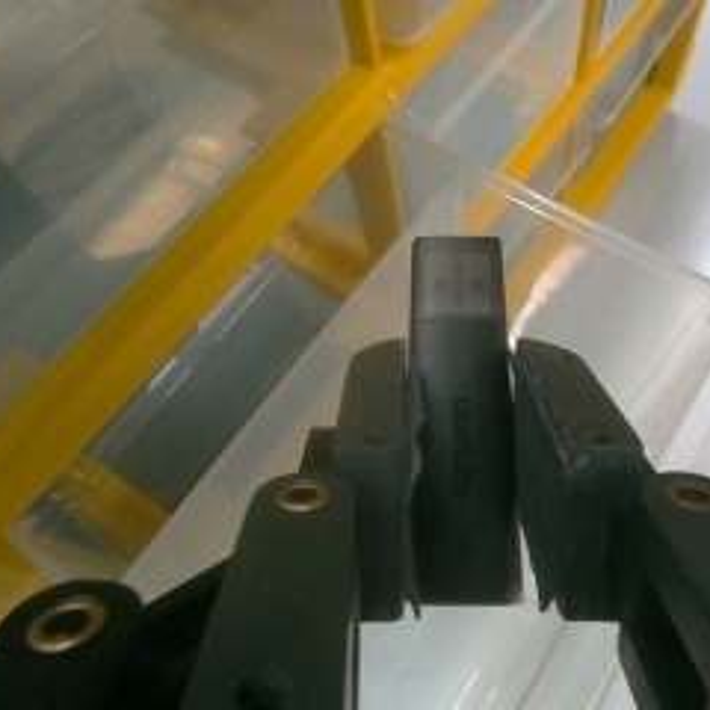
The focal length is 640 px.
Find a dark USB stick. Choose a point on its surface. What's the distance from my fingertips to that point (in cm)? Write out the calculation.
Where the fingertips would meet: pixel (454, 398), depth ≈ 11.4 cm
Dark USB stick: pixel (465, 542), depth ≈ 8.4 cm
Forward = object depth - fingertip depth = 8.4 - 11.4 = -3.0 cm
Right of the fingertips ≈ -0.1 cm
Down from the fingertips ≈ 1.7 cm
Straight-line distance = √(forward² + right² + down²) = √((-3.0)² + (-0.1)² + 1.7²) = 3.4 cm
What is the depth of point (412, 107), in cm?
15.5
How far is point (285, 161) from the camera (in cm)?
13.1
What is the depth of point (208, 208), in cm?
12.6
